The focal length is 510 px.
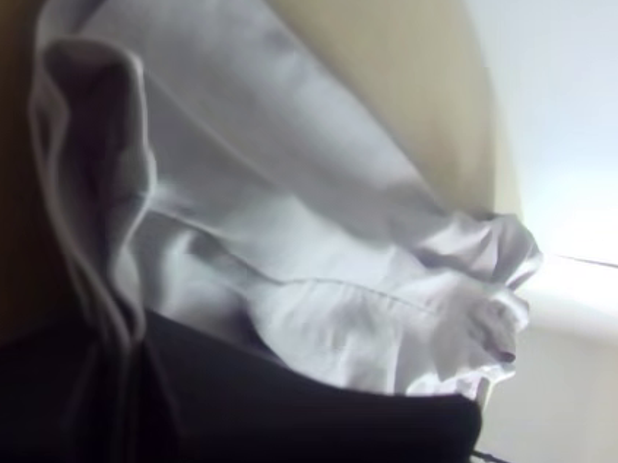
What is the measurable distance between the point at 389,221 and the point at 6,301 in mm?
199

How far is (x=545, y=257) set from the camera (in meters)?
1.324

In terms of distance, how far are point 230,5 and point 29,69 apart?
0.072 m

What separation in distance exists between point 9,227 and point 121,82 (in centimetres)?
5.0

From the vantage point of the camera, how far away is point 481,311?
1.453ft

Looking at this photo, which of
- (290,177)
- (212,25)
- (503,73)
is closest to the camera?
(212,25)

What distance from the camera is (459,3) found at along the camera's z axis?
412 mm

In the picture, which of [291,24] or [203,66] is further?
[291,24]

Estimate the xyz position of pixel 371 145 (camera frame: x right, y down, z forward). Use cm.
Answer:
(3.2, -4.0, 24.2)

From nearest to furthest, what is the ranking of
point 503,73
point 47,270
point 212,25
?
point 47,270
point 212,25
point 503,73

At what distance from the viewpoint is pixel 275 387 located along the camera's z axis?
67 millimetres

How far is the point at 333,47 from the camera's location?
0.769 ft

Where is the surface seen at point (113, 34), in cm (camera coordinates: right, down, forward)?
(-5.0, -5.3, 11.9)

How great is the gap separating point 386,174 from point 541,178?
31.30 inches

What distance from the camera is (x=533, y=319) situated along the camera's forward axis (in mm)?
1943

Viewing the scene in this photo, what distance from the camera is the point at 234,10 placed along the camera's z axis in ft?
0.505

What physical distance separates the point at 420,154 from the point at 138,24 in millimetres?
253

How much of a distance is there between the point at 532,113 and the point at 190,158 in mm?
733

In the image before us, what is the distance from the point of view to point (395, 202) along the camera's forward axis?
27.4 centimetres

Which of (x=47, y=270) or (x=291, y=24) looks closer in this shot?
(x=47, y=270)

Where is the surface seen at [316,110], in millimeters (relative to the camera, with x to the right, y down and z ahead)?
(4, -48, 200)

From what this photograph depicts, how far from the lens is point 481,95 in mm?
485

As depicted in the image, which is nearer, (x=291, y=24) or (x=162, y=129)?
(x=162, y=129)
